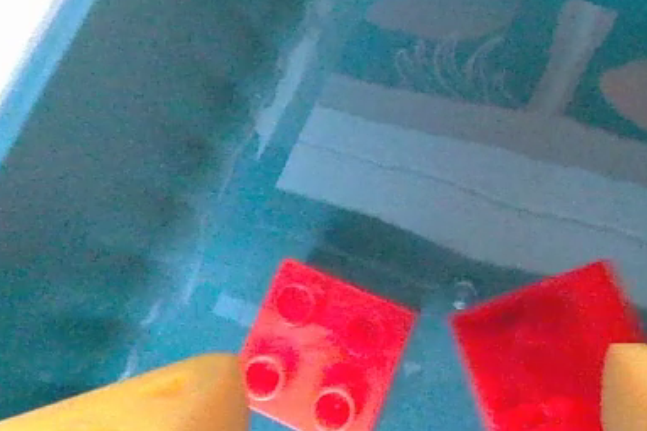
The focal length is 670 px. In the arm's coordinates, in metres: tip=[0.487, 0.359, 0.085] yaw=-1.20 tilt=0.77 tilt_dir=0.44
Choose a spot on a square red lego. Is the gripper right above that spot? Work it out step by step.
Square red lego: at (326, 357)
Where the gripper would land: (441, 373)
Gap right in the image ≈ -0.023 m
Gap up in the image ≈ 0.005 m
Image right, in the arm's axes = (cos(yaw), sin(yaw)) = (cos(-1.20), sin(-1.20)) = (0.362, -0.932)
Image up, in the arm's axes = (-sin(yaw), cos(yaw)) = (0.932, 0.362)
Move = gap right × image right + gap up × image up = -0.023 × (0.362, -0.932) + 0.005 × (0.932, 0.362) = (-0.004, 0.023) m
New position = tip + move = (0.487, 0.359) + (-0.004, 0.023) = (0.483, 0.382) m
Distance to move = √((-0.004)² + 0.023²) = 0.023 m
Lined up (within 0.02 m)? 0.023 ≥ 0.02, so no
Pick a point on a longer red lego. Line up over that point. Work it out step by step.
Longer red lego: at (551, 396)
Where the gripper would land: (441, 373)
Gap right in the image ≈ 0.022 m
Gap up in the image ≈ -0.004 m
Image right, in the arm's axes = (cos(yaw), sin(yaw)) = (cos(-1.20), sin(-1.20)) = (0.362, -0.932)
Image up, in the arm's axes = (-sin(yaw), cos(yaw)) = (0.932, 0.362)
Move = gap right × image right + gap up × image up = 0.022 × (0.362, -0.932) + (-0.004) × (0.932, 0.362) = (0.004, -0.022) m
New position = tip + move = (0.487, 0.359) + (0.004, -0.022) = (0.491, 0.337) m
Distance to move = √(0.004² + (-0.022)²) = 0.022 m
Lined up before the move (within 0.02 m)? 0.022 ≥ 0.02, so no
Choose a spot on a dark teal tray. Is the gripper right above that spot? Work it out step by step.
Dark teal tray: at (86, 185)
Where the gripper would land: (441, 373)
Gap right in the image ≈ -0.066 m
Gap up in the image ≈ 0.037 m
Image right, in the arm's axes = (cos(yaw), sin(yaw)) = (cos(-1.20), sin(-1.20)) = (0.362, -0.932)
Image up, in the arm's axes = (-sin(yaw), cos(yaw)) = (0.932, 0.362)
Move = gap right × image right + gap up × image up = -0.066 × (0.362, -0.932) + 0.037 × (0.932, 0.362) = (0.011, 0.075) m
New position = tip + move = (0.487, 0.359) + (0.011, 0.075) = (0.498, 0.434) m
Distance to move = √(0.011² + 0.075²) = 0.076 m
Lined up (within 0.02 m)? 0.076 ≥ 0.02, so no
